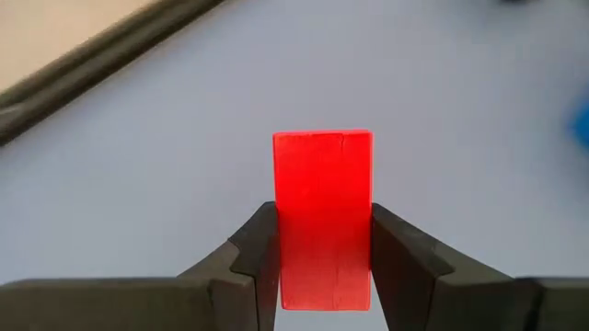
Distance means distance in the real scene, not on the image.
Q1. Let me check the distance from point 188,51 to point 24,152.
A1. The distance is about 0.135 m.

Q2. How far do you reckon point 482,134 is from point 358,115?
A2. The distance is about 0.129 m.

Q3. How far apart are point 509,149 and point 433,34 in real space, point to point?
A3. Estimated: 0.135 m.

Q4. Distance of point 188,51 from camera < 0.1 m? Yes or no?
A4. No.

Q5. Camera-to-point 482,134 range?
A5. The camera is 0.286 m from point 482,134.

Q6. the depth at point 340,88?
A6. The camera is 0.261 m from point 340,88.

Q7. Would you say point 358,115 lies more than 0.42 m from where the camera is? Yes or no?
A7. No.

